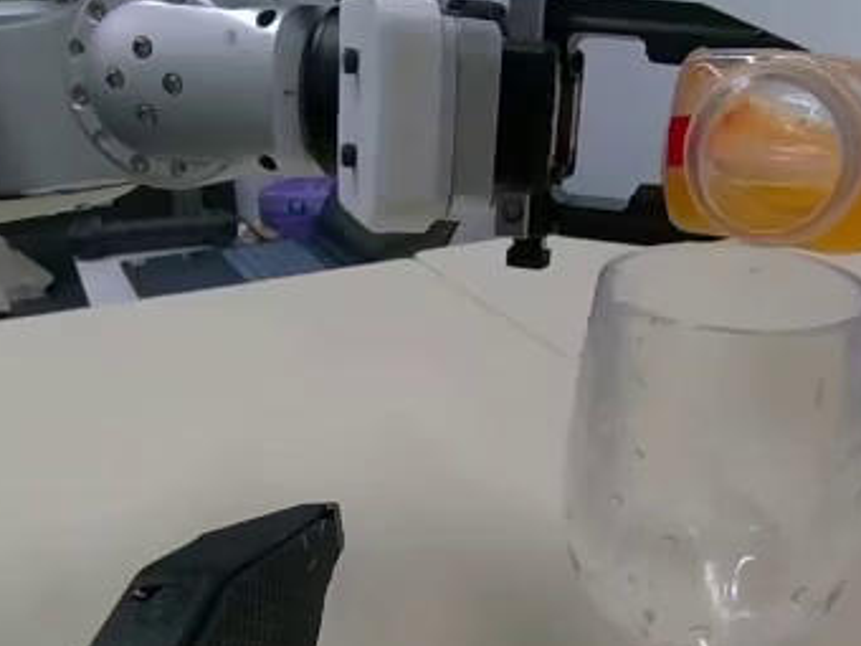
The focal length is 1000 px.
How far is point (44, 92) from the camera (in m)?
0.272
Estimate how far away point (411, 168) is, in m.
0.254
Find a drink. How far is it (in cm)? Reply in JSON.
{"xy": [788, 158], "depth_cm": 21.9}
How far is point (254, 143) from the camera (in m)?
0.283
